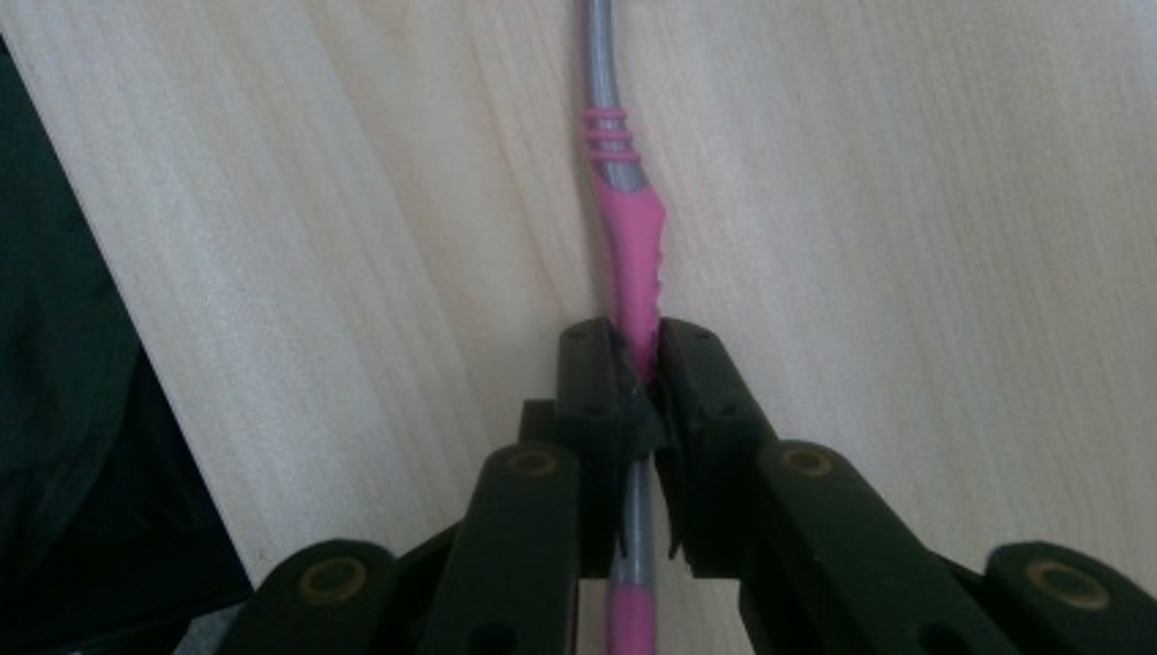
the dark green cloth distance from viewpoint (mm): 195
